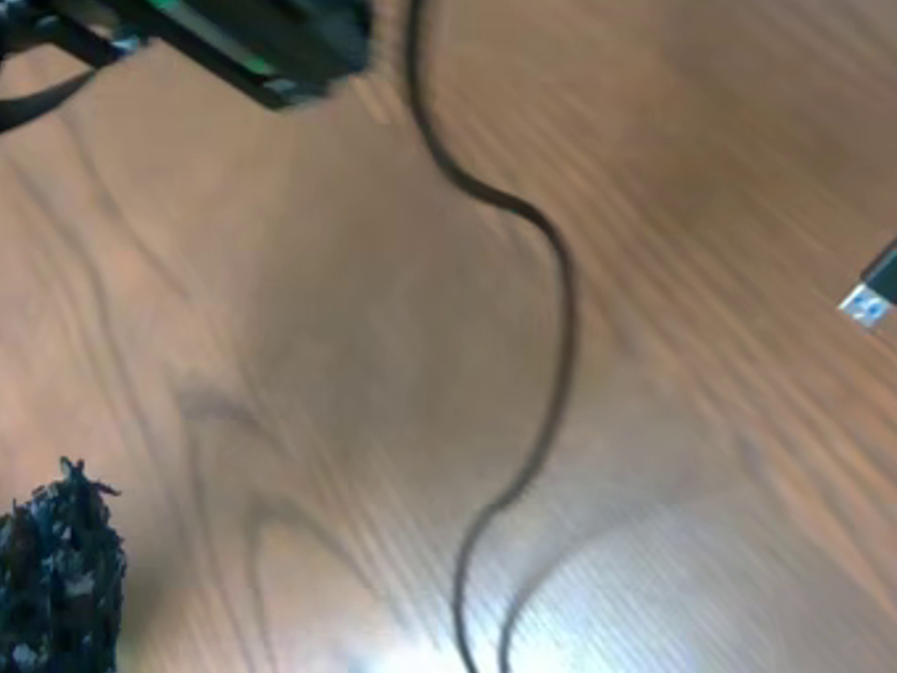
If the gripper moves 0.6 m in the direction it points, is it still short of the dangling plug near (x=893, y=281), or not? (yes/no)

No.

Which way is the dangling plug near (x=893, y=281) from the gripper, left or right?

right

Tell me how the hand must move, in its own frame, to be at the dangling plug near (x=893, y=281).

Right by 0.177 m, down by 0.123 m, forward by 0.280 m.

